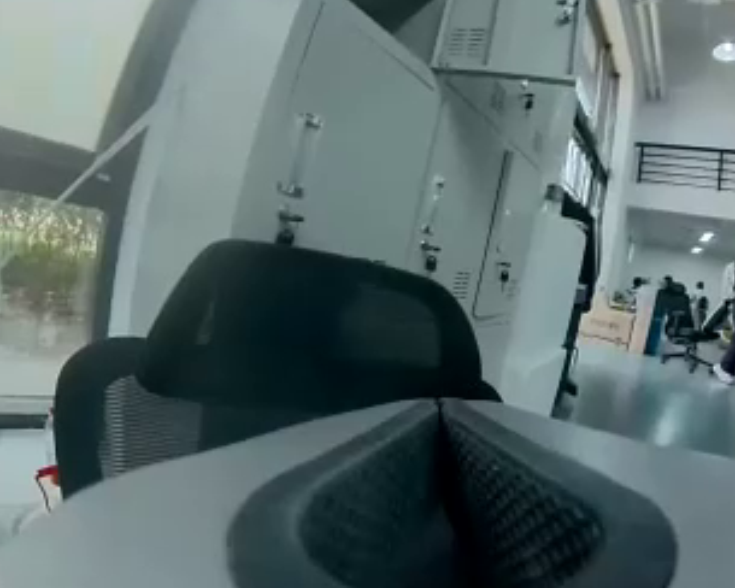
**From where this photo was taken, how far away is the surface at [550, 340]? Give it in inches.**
Roughly 53.5 inches.

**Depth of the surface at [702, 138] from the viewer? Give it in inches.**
The surface at [702, 138] sits about 148.6 inches away.

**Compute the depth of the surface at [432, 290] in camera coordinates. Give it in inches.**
Around 17.8 inches.

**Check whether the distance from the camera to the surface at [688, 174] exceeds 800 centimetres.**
No

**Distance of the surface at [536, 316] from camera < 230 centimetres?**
Yes

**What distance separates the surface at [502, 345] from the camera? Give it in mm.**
Depth: 1069 millimetres.

